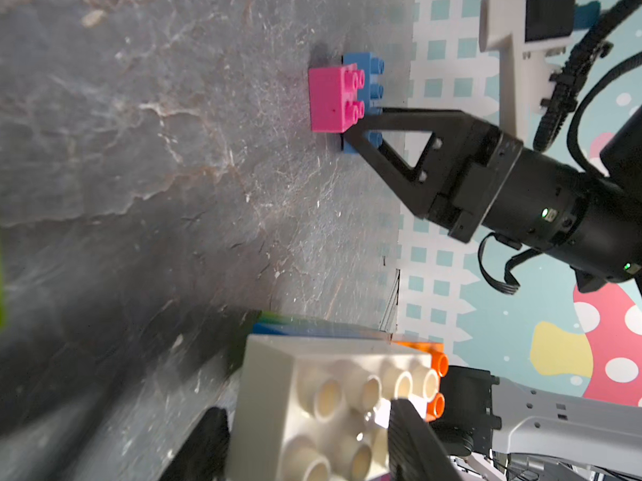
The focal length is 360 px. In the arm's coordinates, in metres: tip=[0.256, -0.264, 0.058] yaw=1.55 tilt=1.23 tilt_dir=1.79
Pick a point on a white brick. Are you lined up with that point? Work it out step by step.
White brick: pixel (314, 413)
Spot straight below the gripper: (305, 428)
Error right in the image ≈ -0.005 m, after correcting for the viewing angle (in raw pixels, the point is right of the landing spot)
Error up in the image ≈ 0.009 m
Image right, in the arm's axes = (cos(yaw), sin(yaw)) = (cos(1.55), sin(1.55)) = (0.021, 1.000)
Image up, in the arm's axes = (-sin(yaw), cos(yaw)) = (-1.000, 0.021)
Move = error right * image right + error up * image up = -0.005 * (0.021, 1.000) + 0.009 * (-1.000, 0.021) = (-0.009, -0.005) m
Goal = tip + move = (0.256, -0.264) + (-0.009, -0.005) = (0.247, -0.269) m
Length of the move = sqrt((-0.009)^2 + (-0.005)^2) = 0.010 m
Lined up (within 0.02 m)? 0.010 < 0.02, so yes
